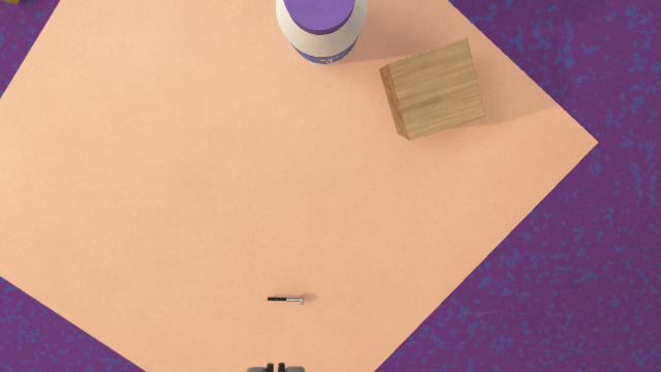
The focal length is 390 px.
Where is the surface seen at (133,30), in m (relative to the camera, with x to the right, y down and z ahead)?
(-0.127, -0.100, 0.249)

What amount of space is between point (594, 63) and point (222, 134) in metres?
0.252

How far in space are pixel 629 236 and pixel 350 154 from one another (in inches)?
8.37

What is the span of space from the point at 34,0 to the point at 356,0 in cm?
21.7

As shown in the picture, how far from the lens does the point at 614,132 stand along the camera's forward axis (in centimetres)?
26.5

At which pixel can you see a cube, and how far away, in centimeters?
(433, 90), 21.4 centimeters

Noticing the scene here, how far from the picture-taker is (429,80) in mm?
213

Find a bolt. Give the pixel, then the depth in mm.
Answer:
(288, 299), 286 mm

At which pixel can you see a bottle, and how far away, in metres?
(321, 27), 0.157 metres

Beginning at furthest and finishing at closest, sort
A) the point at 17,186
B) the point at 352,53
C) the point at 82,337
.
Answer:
the point at 82,337
the point at 17,186
the point at 352,53

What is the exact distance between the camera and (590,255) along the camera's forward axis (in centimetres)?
28.5

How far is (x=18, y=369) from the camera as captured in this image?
30.8cm

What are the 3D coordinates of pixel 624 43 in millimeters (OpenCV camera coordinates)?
(191, -93, 252)

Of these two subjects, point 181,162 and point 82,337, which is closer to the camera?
point 181,162

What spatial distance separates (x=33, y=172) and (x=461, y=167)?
11.75 inches

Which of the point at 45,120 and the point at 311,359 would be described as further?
the point at 311,359

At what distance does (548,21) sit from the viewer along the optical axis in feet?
0.816

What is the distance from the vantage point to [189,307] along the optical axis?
11.55 inches

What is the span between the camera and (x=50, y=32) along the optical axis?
0.818 feet

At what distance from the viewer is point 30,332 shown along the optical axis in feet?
0.986
